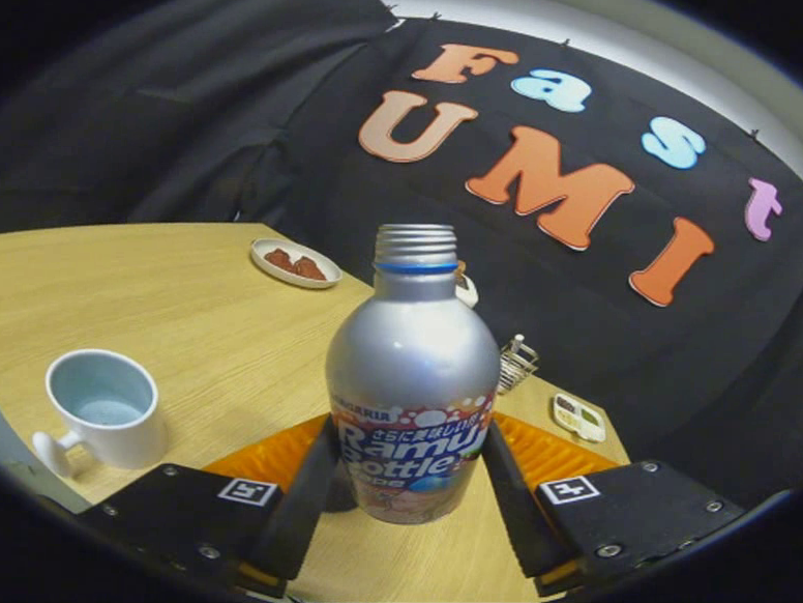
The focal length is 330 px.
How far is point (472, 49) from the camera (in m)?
0.743
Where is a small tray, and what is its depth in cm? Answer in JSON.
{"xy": [578, 418], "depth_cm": 63.3}
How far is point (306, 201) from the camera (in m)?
0.956
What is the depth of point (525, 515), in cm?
7.1
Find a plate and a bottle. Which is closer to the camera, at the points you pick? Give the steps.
Plate: at (295, 262), depth ≈ 71.9 cm
Bottle: at (411, 370), depth ≈ 10.0 cm
Compare the depths: 10.0 < 71.9
Answer: bottle
